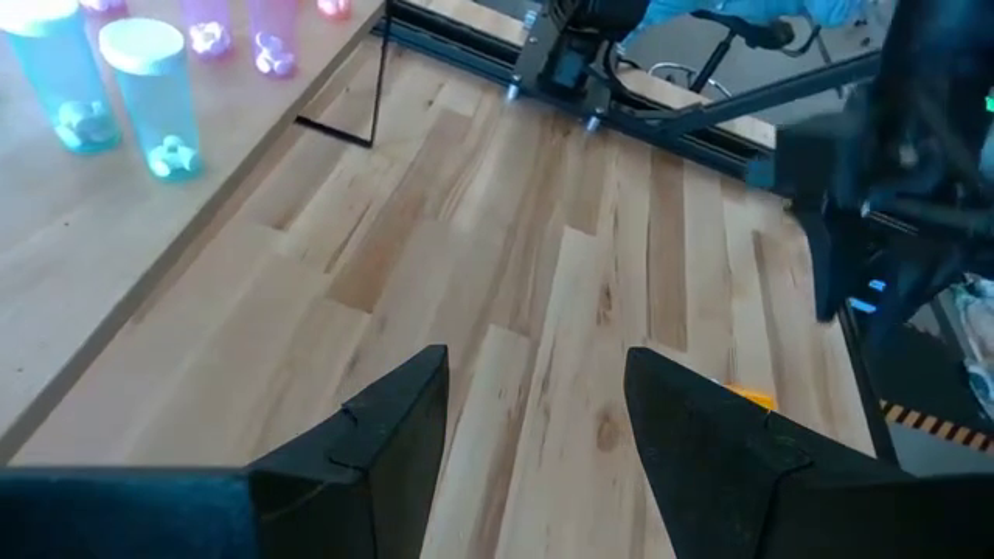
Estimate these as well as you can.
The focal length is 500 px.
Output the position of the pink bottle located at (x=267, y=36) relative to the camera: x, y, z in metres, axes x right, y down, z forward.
[-0.127, -0.135, 0.272]
